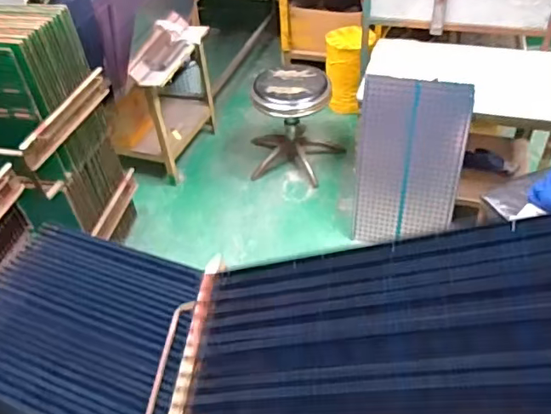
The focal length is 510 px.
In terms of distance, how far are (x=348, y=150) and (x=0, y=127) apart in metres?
1.308

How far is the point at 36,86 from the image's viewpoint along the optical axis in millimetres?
1309

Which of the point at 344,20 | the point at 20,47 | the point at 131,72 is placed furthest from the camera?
the point at 344,20

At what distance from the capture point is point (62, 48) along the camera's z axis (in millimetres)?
1382

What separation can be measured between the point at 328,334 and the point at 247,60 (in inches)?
95.02

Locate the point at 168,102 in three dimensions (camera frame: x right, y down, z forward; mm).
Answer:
(-424, -413, 2034)

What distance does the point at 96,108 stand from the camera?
154.9 cm

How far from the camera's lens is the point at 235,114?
2.333 m

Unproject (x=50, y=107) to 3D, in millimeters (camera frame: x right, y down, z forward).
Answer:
(-596, -263, 1359)

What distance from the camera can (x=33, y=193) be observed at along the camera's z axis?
139.3 centimetres

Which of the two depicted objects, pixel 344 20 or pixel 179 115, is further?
pixel 344 20

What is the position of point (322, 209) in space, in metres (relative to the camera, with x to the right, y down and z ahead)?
(0.177, 0.011, 1.921)

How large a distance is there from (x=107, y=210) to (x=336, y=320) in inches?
56.42

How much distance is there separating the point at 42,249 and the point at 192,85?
4.719 ft

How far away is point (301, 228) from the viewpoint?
1859 mm

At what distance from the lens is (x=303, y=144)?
2.134 meters

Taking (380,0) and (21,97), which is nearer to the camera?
(21,97)

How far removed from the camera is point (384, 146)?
162.8 cm

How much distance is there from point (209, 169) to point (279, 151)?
0.295 metres

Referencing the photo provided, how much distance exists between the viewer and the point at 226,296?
1.598 feet

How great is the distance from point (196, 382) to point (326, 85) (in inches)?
62.45

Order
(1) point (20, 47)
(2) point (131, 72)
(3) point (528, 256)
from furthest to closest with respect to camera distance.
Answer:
1. (2) point (131, 72)
2. (1) point (20, 47)
3. (3) point (528, 256)

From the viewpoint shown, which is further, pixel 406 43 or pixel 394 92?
pixel 406 43
